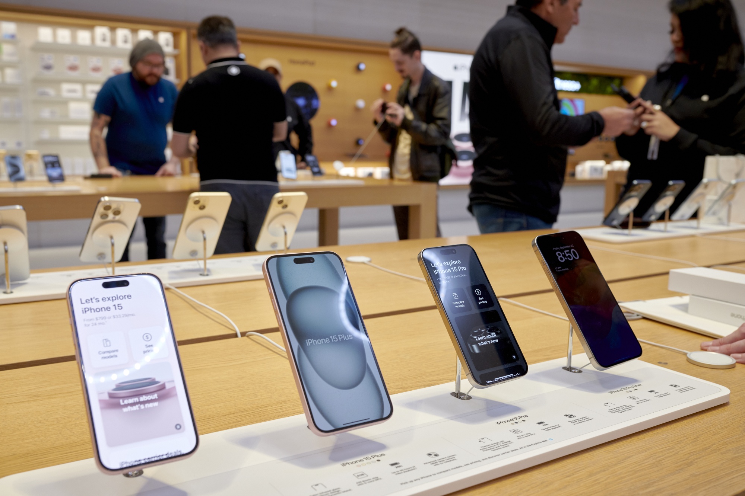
Guess how far the metal phone stand at column 202, row 235 is from the lens.
135.9 centimetres.
real length of the metal phone stand at column 202, row 235?
8.6 centimetres.
If I'm looking through this camera, how far away is the magsafe charger puck at column 710, row 360?
99.7 centimetres.
Next: overall length of the magsafe charger puck at column 710, row 360.
5.6 centimetres.
